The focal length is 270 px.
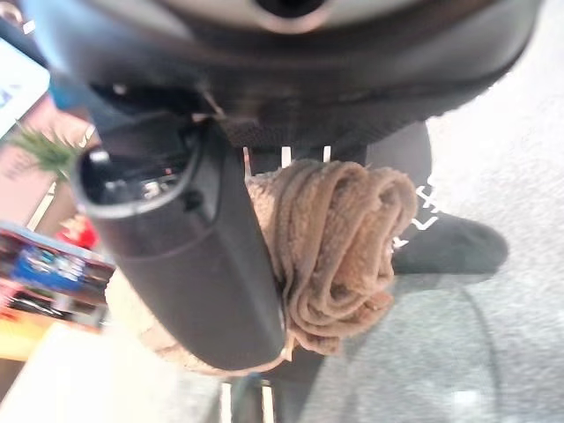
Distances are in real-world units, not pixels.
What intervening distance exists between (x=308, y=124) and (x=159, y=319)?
7.1 centimetres

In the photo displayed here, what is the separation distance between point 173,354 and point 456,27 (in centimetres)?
13.9

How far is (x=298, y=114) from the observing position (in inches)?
2.43

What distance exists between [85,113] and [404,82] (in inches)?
2.54

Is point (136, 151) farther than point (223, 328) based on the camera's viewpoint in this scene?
No

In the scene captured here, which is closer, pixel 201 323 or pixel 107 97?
pixel 107 97

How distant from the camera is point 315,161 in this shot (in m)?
0.087

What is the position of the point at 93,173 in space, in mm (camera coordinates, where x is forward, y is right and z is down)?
(63, -44, -11)

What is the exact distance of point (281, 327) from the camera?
0.295ft

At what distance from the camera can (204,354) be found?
90mm

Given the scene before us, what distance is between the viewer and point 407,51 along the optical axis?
47 millimetres

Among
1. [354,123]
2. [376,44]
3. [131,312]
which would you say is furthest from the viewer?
[131,312]

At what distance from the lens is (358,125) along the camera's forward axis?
0.068 metres

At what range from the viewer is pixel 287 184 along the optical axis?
87 mm

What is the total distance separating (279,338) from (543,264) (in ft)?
1.576

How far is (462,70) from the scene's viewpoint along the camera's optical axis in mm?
51

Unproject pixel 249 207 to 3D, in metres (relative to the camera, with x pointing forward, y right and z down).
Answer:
(0.075, -0.009, -0.004)

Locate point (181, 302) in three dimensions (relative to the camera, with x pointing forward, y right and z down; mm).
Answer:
(76, -28, 23)

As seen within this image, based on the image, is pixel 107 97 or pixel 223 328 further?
pixel 223 328

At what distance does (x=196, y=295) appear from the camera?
0.247 ft

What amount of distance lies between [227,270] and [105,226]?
0.100 feet

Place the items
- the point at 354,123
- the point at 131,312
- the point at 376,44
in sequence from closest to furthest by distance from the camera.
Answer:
the point at 376,44
the point at 354,123
the point at 131,312
